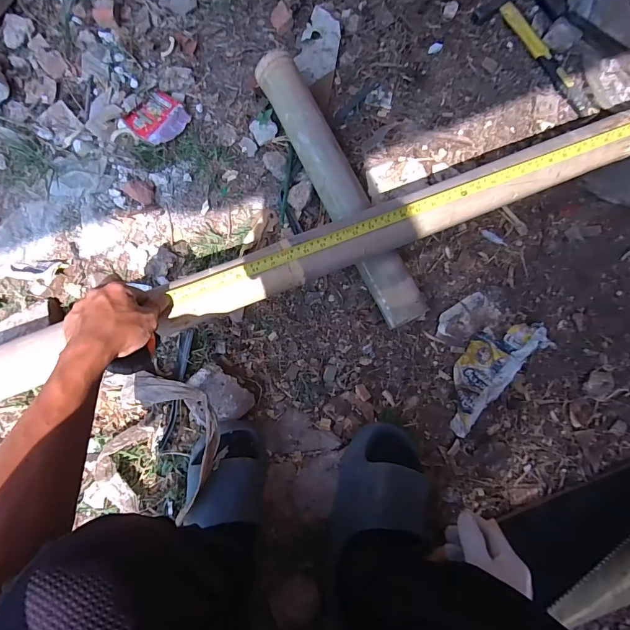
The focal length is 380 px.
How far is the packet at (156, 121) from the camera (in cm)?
71.9
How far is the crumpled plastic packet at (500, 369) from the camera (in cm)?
64.8
